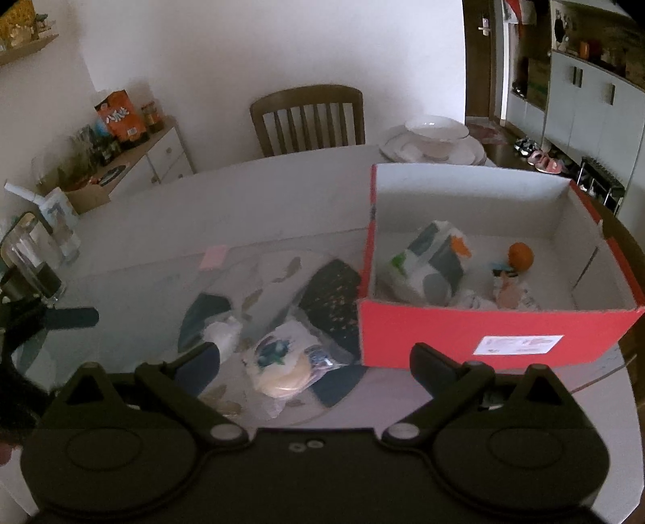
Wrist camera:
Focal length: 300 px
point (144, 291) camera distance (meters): 0.416
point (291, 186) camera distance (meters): 0.537
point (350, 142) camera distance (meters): 1.144
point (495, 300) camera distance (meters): 0.298
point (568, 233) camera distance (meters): 0.291
